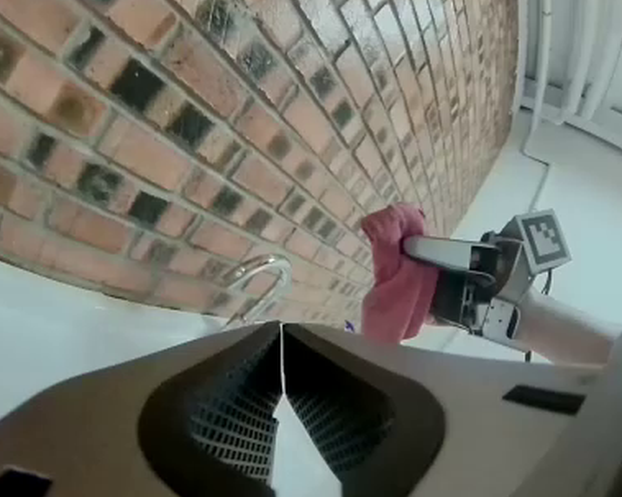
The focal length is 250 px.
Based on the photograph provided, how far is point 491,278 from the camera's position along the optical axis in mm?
232

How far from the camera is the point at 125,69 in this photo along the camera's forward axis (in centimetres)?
17.1

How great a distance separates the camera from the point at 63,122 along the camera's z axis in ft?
0.534

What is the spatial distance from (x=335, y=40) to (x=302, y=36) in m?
0.061

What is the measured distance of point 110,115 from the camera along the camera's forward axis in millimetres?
191

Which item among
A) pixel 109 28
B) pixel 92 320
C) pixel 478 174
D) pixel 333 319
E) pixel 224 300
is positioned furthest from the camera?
pixel 478 174

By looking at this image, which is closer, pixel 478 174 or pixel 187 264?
pixel 187 264

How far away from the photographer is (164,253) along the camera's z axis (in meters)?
0.344

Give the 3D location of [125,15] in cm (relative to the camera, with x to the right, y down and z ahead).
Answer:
(-18.2, -22.2, 13.5)

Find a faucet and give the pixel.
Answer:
(283,274)

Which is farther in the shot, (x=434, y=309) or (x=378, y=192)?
(x=378, y=192)

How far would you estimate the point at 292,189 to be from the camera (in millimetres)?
419

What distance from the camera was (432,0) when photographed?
1.086ft

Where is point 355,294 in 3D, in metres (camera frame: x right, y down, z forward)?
(0.160, 0.168, 0.908)

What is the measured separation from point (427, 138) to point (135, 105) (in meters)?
0.673

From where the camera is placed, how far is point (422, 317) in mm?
291

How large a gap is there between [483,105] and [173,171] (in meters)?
1.083

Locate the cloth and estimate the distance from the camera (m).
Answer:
(391, 292), 0.286 m

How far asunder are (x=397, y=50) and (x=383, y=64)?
0.052 m
